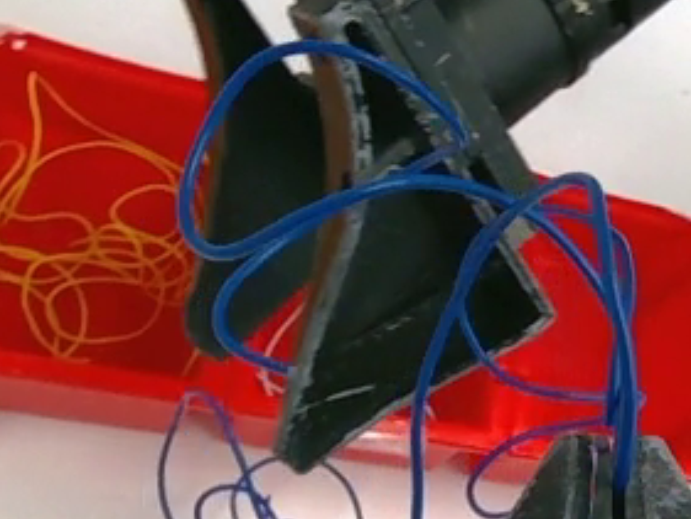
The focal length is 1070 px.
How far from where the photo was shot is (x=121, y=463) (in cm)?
50.5

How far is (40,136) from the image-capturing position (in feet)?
1.82

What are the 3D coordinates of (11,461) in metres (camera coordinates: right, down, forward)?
(-0.136, 0.086, 0.496)

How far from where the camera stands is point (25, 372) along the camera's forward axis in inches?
17.12

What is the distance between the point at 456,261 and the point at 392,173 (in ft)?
0.11

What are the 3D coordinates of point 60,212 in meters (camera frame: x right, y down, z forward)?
(-0.125, -0.020, 0.539)

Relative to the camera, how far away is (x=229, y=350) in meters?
0.36

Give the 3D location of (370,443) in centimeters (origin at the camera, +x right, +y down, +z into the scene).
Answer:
(1.2, 8.3, 48.9)

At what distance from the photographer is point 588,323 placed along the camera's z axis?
1.943 feet

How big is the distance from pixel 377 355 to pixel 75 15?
0.37m

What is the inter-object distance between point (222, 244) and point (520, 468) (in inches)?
8.87

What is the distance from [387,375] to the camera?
0.29 meters

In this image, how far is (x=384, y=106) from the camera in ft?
0.85

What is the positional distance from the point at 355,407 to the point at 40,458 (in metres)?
0.25

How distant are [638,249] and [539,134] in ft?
0.31

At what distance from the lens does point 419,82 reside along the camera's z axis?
25.4cm

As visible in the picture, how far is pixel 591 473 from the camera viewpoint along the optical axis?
0.394 feet

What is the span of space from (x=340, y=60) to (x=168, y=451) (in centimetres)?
30.4
